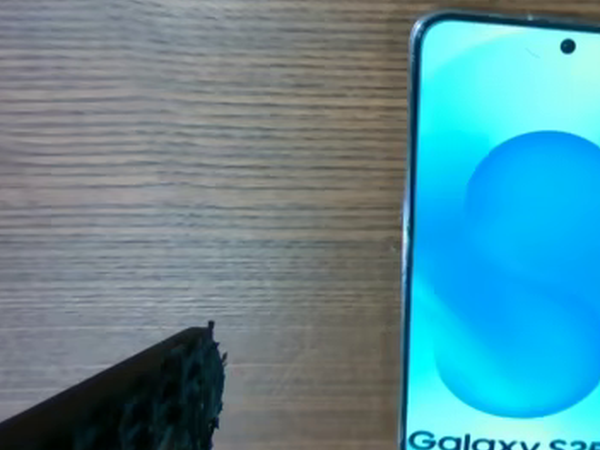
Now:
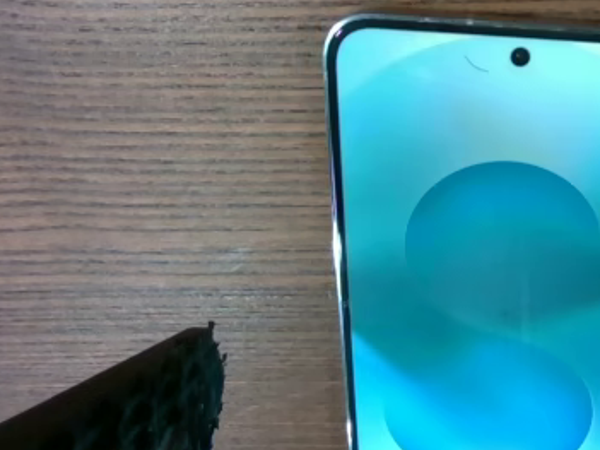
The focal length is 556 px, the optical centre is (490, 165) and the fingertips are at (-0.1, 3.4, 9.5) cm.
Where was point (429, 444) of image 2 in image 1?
[473, 384]
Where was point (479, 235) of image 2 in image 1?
[526, 194]
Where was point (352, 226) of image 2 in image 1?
[423, 185]
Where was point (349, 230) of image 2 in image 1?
[419, 188]
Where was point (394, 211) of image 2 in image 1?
[458, 172]
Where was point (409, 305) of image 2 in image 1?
[466, 255]
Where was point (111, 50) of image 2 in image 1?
[232, 35]
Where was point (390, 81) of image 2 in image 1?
[464, 63]
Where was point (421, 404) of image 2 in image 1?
[467, 346]
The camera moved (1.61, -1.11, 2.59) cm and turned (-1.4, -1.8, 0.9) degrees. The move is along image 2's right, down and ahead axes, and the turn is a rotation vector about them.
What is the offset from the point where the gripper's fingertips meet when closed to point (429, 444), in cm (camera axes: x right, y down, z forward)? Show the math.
Match in image 1: (473, 384)
Lens distortion: small
With the camera's turn undone = (473, 384) rotated by (1.4, 1.8, -0.9) degrees = (494, 368)
Shift in y = 368 − 444 = -76 px
Pixels from centre = 368 − 165 = 203 px
Depth = (focal length × move down − pixels from centre × move ahead) / shift = (556 × (-1.11) − 203 × 2.59) / (-76) = (-617.16 − 525.77) / (-76) = -1142.93 / (-76) = 15.0 cm
Right of the camera = (x − centre x) × depth / focal length = (429 − 490) × 15.0 / 556 = -1.6 cm
Down from the camera = (y − centre y) × depth / focal length = (444 − 165) × 15.0 / 556 = 7.5 cm
Offset = (right, down, depth) − fingertips = (-1.6, 7.5, 15.0) − (-0.1, 3.4, 9.5) = (-1.5, 4.1, 5.5) cm
Is that point where the fingertips would close? no
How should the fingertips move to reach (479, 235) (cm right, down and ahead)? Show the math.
Match in image 1: (526, 194)
Lens distortion: small
With the camera's turn undone = (526, 194) rotated by (1.4, 1.8, -0.9) degrees = (544, 180)
Shift in x = 544 − 479 = 65 px
Pixels from centre = 544 − 490 = 54 px
Depth = (focal length × move right − pixels from centre × move ahead) / shift = (556 × 1.61 − 54 × 2.59) / 65 = (895.16 − 139.86) / 65 = 755.3 / 65 = 11.6 cm
Right of the camera = (x − centre x) × depth / focal length = (479 − 490) × 11.6 / 556 = -0.2 cm
Down from the camera = (y − centre y) × depth / focal length = (235 − 165) × 11.6 / 556 = 1.5 cm
Offset = (right, down, depth) − fingertips = (-0.2, 1.5, 11.6) − (-0.1, 3.4, 9.5) = (-0.1, -1.9, 2.1) cm
Is that point where the fingertips would close? no
